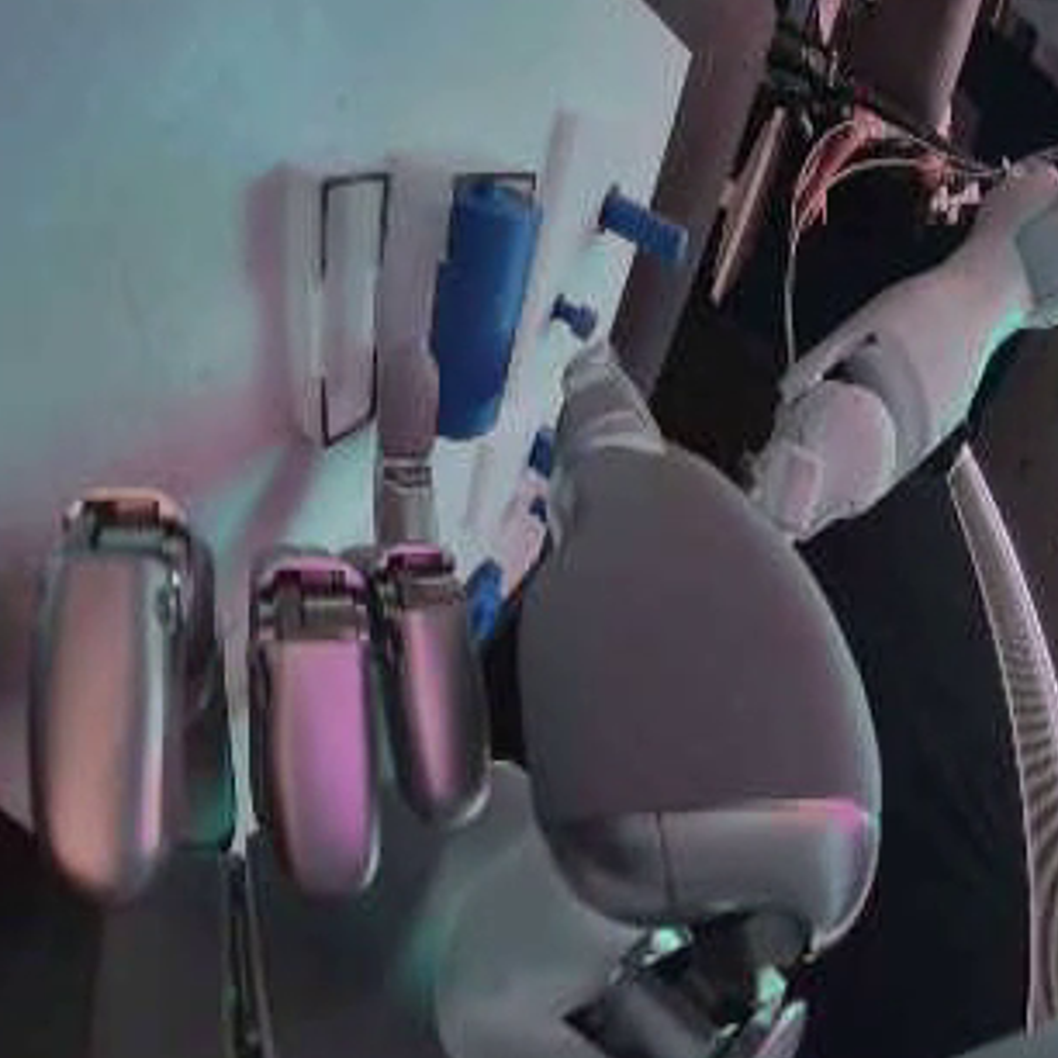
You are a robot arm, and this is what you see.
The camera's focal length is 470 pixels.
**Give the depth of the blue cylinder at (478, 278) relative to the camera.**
About 11.6 centimetres.

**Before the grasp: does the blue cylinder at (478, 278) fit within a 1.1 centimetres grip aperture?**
no

